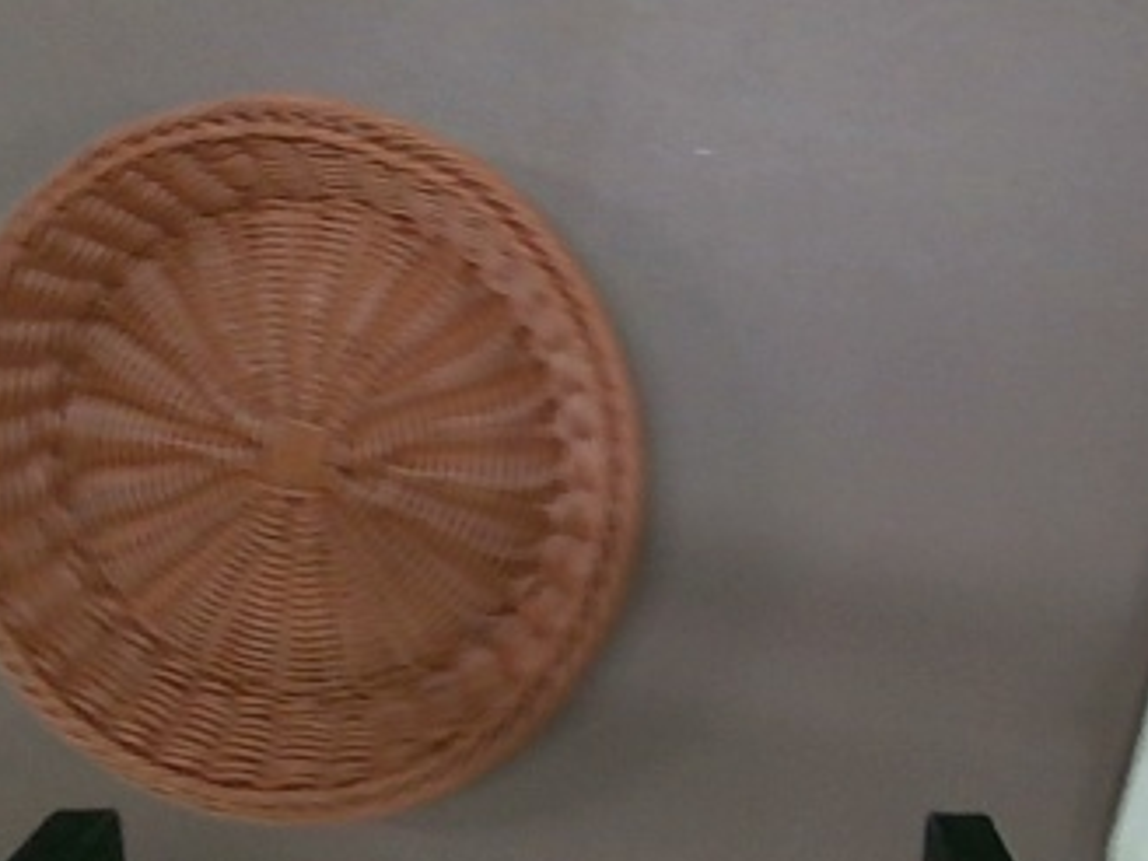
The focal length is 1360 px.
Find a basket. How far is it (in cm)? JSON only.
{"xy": [288, 432], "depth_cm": 57.9}
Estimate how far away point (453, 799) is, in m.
0.605
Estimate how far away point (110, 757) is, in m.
0.556
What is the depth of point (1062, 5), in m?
0.558
